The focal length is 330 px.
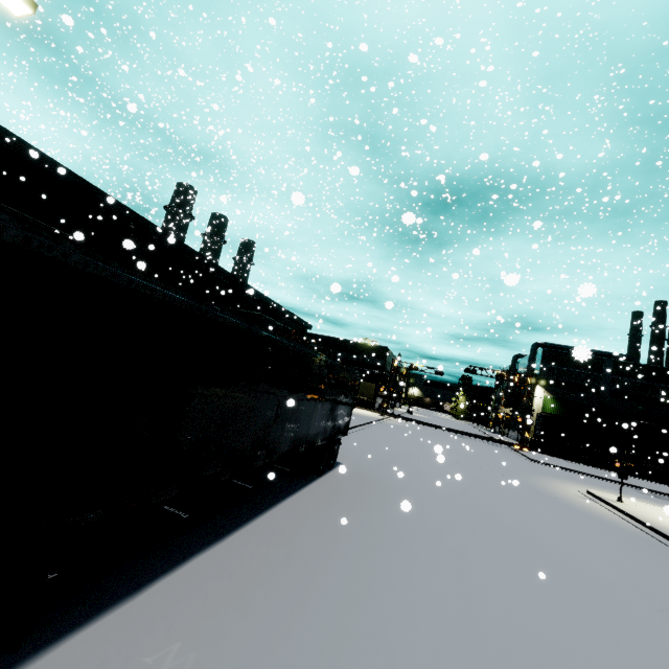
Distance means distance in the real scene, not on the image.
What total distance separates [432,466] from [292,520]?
12624mm

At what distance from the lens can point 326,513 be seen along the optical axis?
8.59 meters

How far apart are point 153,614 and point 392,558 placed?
4643mm

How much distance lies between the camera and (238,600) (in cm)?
477

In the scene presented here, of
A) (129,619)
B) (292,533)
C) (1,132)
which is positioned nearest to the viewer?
(129,619)

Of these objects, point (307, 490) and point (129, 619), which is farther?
point (307, 490)

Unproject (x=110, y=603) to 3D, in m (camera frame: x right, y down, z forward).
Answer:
(-2.81, 3.37, 4.19)

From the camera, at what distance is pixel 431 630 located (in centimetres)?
504

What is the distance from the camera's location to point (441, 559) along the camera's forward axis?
7473 mm

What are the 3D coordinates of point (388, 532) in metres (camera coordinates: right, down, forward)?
(1.33, 4.90, 8.27)

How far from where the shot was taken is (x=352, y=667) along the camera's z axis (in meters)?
4.07

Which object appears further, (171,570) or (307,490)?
(307,490)

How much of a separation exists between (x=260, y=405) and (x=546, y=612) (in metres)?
6.68

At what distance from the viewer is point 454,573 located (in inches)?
275

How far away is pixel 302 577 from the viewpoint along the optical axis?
5.65 metres

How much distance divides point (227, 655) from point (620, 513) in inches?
817

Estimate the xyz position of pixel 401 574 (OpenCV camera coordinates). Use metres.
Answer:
(1.30, 4.63, 6.46)

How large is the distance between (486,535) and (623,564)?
13.7ft

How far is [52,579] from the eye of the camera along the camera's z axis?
14.4ft

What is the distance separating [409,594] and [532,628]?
2.11 metres

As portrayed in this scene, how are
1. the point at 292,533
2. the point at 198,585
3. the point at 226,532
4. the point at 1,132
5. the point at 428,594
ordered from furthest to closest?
the point at 1,132
the point at 292,533
the point at 226,532
the point at 428,594
the point at 198,585

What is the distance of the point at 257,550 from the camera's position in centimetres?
618

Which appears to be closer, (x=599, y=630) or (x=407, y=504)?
(x=407, y=504)
